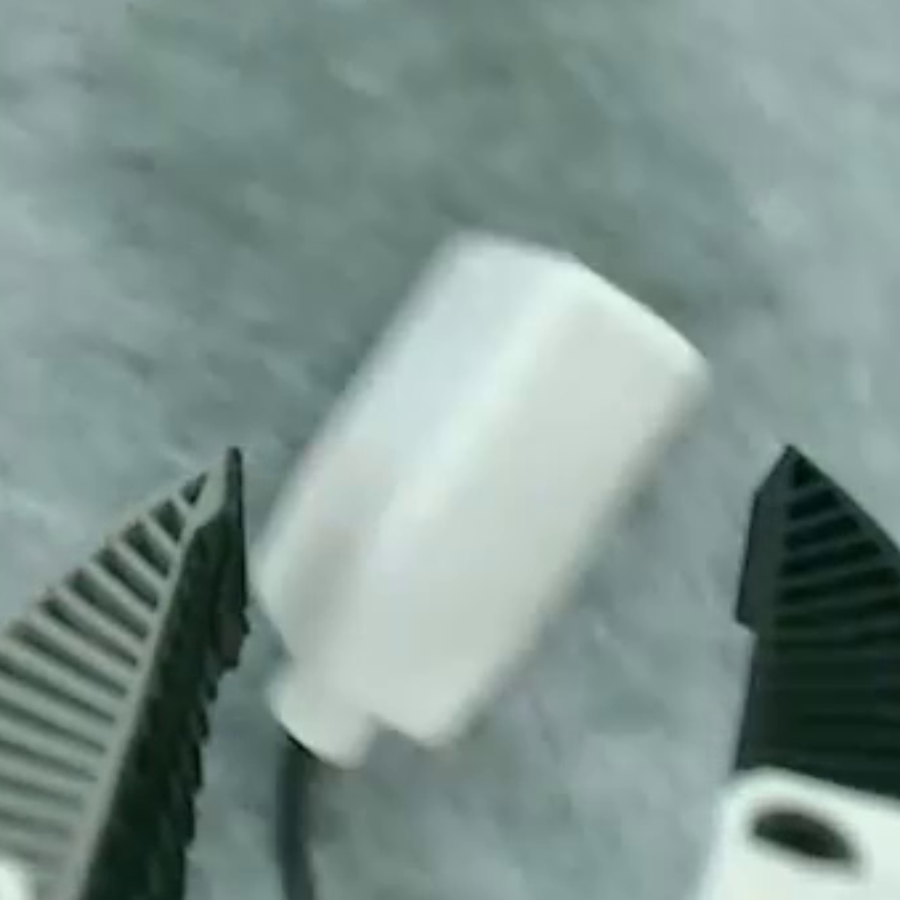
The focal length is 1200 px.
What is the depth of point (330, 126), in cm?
14.1
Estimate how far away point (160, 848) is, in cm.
9.0
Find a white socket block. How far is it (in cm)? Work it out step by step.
Position in the image: (521, 391)
Opposite edges: (293, 734), (601, 279)
Apparent size = sqrt((601 - 293)^2 + (734 - 279)^2) = 549 px
Real size: about 6.0 cm
Distance from the camera = focal length * real size / apparent size = 1200 * 6.0 / 549 = 13.1 cm
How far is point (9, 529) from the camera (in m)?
0.135
